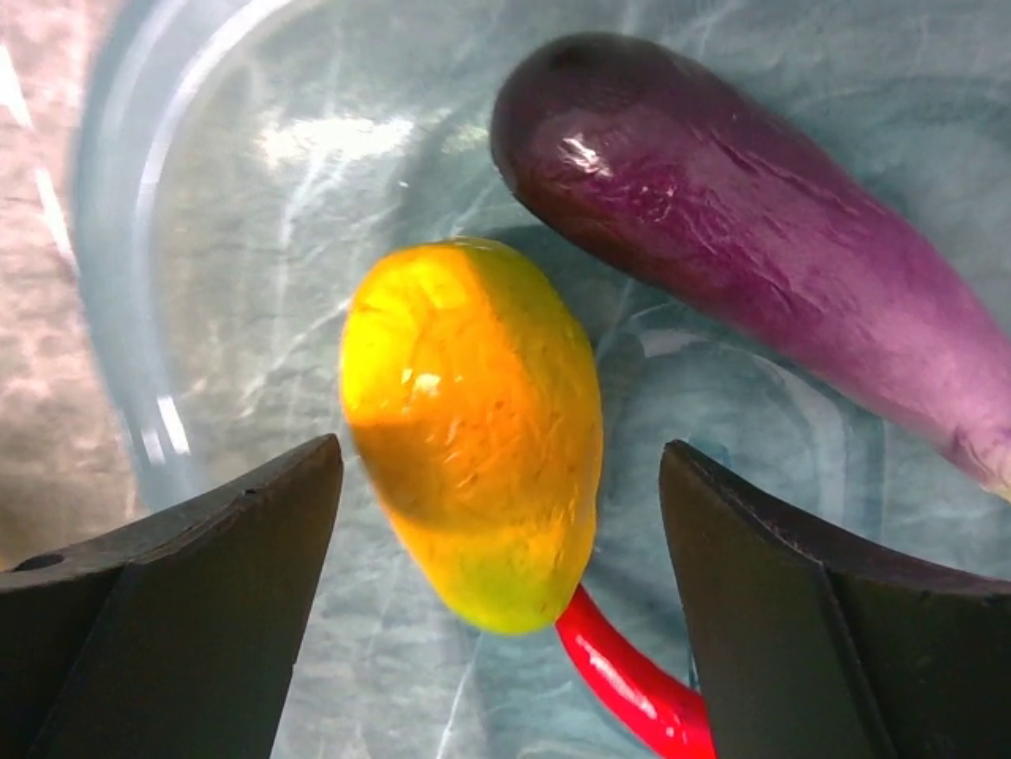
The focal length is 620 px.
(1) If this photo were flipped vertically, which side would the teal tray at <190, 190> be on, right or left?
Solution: left
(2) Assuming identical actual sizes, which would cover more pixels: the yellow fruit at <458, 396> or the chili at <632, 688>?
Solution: the yellow fruit
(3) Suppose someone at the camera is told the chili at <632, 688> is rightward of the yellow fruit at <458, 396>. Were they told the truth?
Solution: yes
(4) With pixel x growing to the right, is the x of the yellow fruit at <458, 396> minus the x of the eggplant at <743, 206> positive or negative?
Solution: negative
